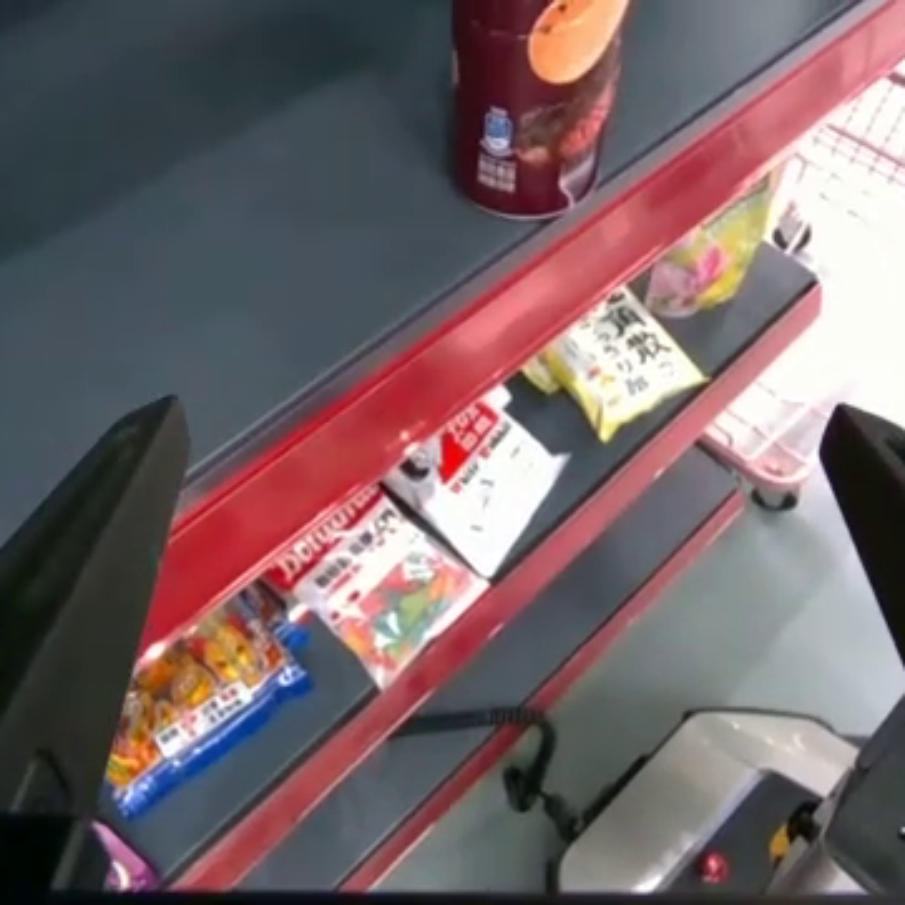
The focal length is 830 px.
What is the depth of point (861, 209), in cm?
83.6
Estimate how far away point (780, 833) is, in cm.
89.0
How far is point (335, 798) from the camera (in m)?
0.965
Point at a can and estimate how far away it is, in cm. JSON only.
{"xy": [536, 46], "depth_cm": 28.0}
